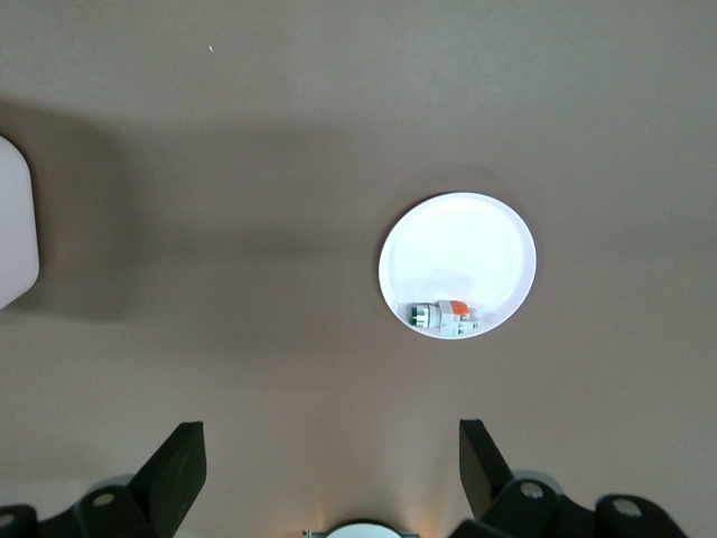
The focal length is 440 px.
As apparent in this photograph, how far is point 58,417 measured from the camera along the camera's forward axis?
619mm

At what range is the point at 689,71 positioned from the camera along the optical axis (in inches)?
17.60

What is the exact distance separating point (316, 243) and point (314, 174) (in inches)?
3.25

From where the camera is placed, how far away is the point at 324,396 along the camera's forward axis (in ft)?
1.973

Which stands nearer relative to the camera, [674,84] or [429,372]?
[674,84]

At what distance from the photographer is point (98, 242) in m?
0.521

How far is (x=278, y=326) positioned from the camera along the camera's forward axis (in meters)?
0.561

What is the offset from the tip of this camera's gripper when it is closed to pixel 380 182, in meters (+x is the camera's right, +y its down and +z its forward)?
(0.033, -0.160, 0.329)

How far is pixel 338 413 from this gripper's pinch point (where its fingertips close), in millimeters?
470

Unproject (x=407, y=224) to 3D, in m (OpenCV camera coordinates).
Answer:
(0.054, -0.053, 0.503)

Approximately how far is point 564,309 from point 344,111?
0.364 meters

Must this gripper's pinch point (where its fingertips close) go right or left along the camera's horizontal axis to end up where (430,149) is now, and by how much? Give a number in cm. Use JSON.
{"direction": "right", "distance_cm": 8.8}

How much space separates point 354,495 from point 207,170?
525 millimetres

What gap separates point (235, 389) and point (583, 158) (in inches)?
20.65

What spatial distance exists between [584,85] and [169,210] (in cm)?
47.9

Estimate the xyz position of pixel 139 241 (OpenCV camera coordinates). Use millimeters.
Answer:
(-267, -35, 520)

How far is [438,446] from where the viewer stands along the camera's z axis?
2.079 ft

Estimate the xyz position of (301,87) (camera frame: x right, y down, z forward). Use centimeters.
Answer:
(-6.2, -19.3, 45.6)

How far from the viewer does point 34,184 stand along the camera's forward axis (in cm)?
49.5

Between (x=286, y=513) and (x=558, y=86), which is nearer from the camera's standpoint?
(x=558, y=86)

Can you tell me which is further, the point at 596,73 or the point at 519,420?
the point at 519,420

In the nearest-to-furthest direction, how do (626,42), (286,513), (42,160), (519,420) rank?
(626,42) → (42,160) → (519,420) → (286,513)

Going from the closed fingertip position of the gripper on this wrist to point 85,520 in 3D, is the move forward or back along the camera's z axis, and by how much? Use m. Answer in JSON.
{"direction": "back", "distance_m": 0.068}

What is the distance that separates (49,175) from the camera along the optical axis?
0.491 meters

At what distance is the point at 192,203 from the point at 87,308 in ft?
0.681

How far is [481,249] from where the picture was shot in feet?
1.702

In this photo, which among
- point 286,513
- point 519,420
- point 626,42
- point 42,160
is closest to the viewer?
point 626,42
